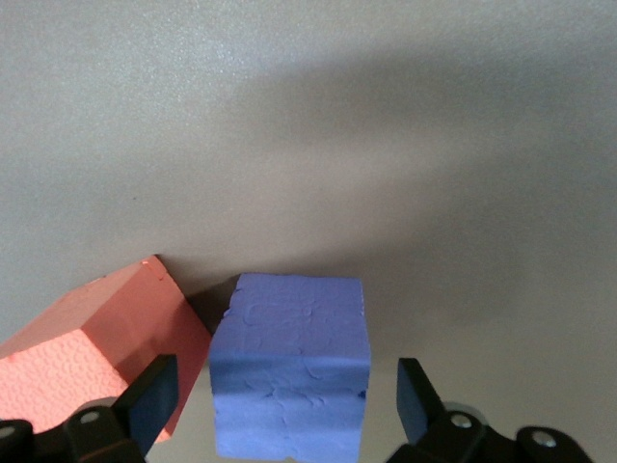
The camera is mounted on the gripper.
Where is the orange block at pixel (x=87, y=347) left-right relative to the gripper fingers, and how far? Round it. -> 7cm to the left
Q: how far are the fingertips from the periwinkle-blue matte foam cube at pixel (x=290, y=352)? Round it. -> 3cm
